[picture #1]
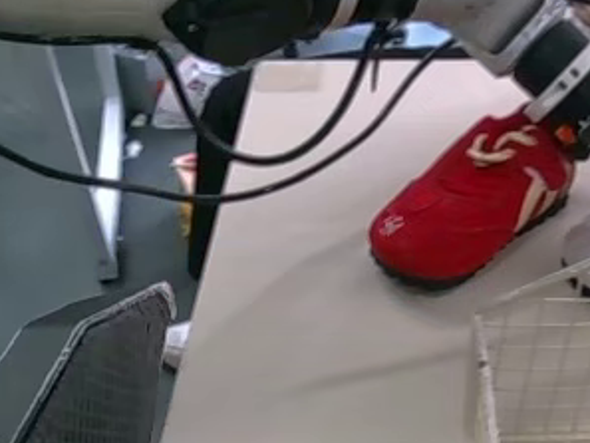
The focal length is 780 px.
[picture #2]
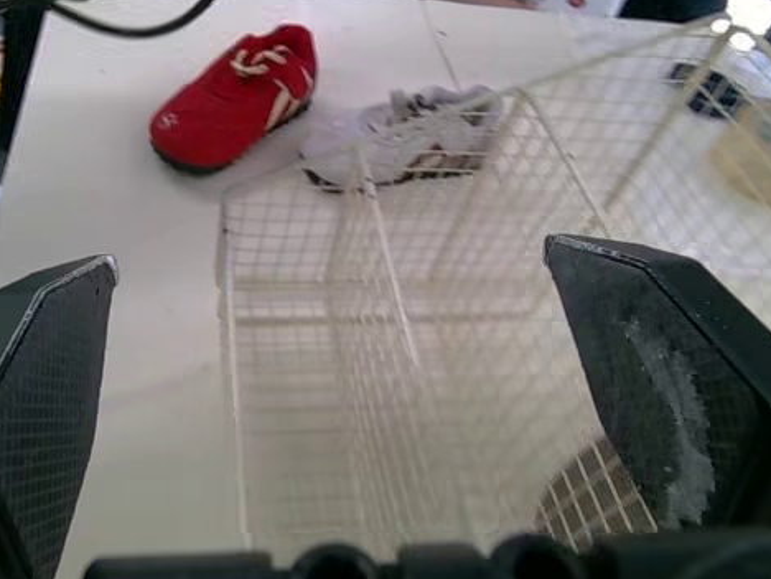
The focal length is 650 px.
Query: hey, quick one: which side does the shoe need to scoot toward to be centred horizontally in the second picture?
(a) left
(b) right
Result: (b)
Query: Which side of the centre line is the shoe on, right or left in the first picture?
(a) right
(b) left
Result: (a)
